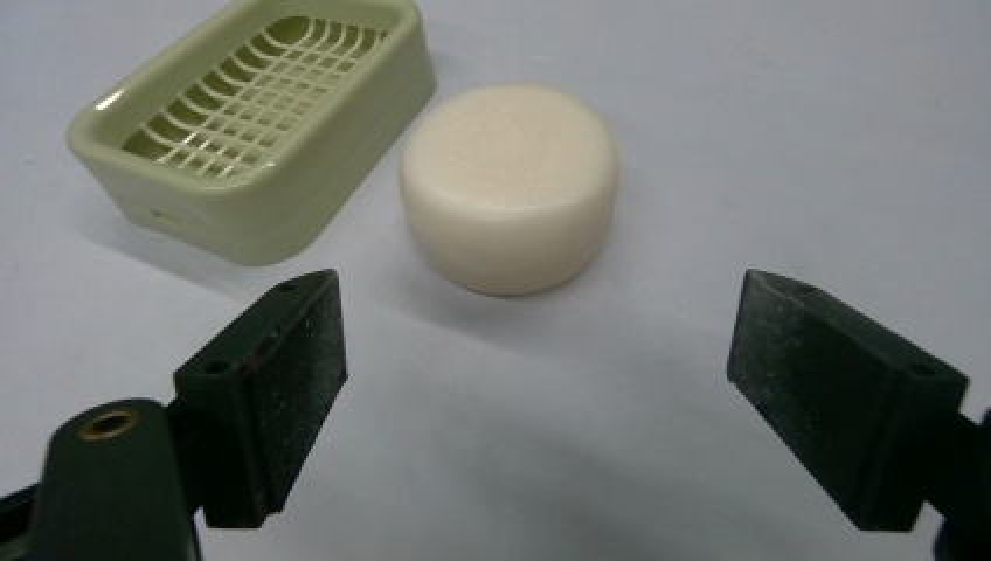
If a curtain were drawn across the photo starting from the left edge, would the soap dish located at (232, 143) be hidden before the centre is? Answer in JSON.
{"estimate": "yes"}
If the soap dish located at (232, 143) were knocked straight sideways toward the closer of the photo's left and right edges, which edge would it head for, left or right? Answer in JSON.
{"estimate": "left"}
